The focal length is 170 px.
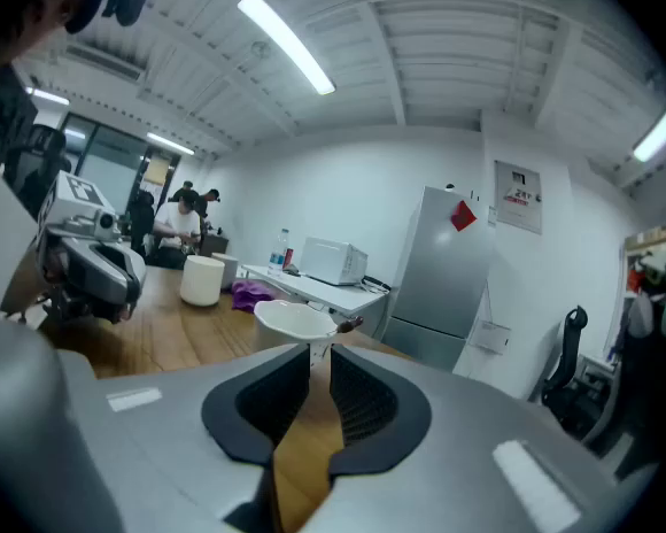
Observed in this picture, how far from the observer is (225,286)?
445 millimetres

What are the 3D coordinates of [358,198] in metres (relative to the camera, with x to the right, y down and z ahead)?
(0.274, -0.716, 1.741)

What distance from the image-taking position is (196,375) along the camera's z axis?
57 mm

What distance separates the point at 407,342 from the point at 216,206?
3.749m

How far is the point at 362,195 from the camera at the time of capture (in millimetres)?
1728

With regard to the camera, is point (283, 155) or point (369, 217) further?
point (283, 155)

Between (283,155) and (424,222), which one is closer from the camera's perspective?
(424,222)

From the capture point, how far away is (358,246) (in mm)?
1688

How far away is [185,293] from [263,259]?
6.734 ft

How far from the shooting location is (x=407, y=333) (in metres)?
0.958

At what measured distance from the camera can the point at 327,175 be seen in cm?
193.2

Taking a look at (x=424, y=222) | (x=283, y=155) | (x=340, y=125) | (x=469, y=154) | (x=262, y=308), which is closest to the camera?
(x=262, y=308)

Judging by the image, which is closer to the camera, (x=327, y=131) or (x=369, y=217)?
(x=369, y=217)

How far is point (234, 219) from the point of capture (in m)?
2.590

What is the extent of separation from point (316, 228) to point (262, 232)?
88.6 centimetres

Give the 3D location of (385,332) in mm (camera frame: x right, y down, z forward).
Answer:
(321, 402, 1002)

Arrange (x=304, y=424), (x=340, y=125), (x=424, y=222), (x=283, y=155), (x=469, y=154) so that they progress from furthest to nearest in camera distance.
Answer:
(x=283, y=155) → (x=340, y=125) → (x=469, y=154) → (x=424, y=222) → (x=304, y=424)

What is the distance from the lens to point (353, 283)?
46.29 inches

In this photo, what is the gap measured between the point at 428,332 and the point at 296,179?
7.260 ft

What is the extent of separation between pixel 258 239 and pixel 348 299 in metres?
1.995

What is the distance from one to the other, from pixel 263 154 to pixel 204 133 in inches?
53.64

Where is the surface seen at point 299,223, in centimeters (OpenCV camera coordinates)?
(-40.7, -52.2, 203.1)

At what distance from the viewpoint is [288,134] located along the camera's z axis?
2.213m
